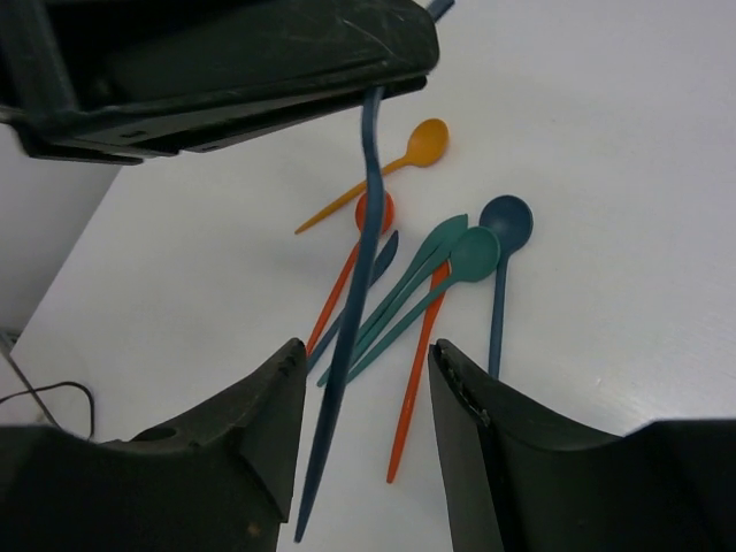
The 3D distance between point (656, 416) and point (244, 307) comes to thirty-five centimetres.
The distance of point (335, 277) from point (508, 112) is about twenty-one centimetres.
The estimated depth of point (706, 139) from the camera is thirty-one centimetres.
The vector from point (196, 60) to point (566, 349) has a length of twenty-nine centimetres.
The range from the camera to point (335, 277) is forty-one centimetres.
